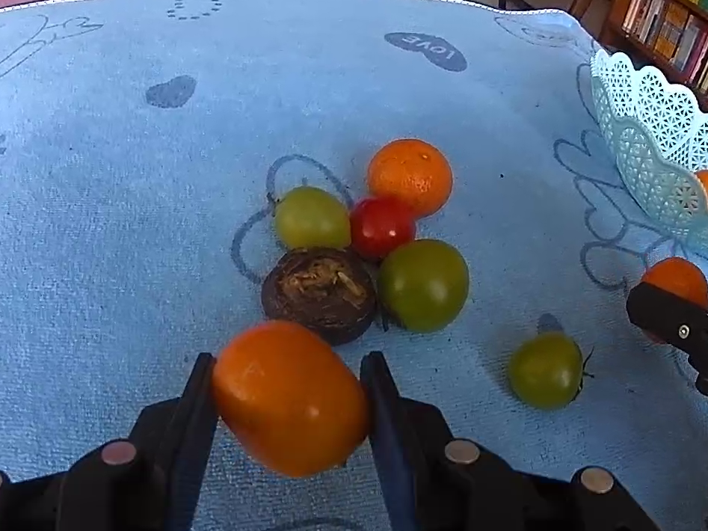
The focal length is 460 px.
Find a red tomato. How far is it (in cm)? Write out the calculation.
Location: (380, 223)
Edges: (350, 230), (414, 226)
Apparent size = sqrt((414 - 350)^2 + (230 - 226)^2) = 64 px
Actual size ≈ 2.7 cm
Depth = focal length * actual size / apparent size = 460 * 2.7 / 64 = 19.4 cm
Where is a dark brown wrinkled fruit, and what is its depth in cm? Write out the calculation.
Location: (322, 288)
Edges: (273, 269), (375, 313)
Apparent size = sqrt((375 - 273)^2 + (313 - 269)^2) = 111 px
Actual size ≈ 3.9 cm
Depth = focal length * actual size / apparent size = 460 * 3.9 / 111 = 16.2 cm
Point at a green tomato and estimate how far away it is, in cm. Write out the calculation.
Location: (426, 274)
Edges: (396, 249), (455, 317)
Apparent size = sqrt((455 - 396)^2 + (317 - 249)^2) = 90 px
Actual size ≈ 3.3 cm
Depth = focal length * actual size / apparent size = 460 * 3.3 / 90 = 16.9 cm
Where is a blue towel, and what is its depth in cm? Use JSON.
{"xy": [2, 254], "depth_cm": 17.3}
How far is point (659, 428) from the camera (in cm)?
14.3
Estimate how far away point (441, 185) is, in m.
0.20
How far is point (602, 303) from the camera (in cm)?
18.8
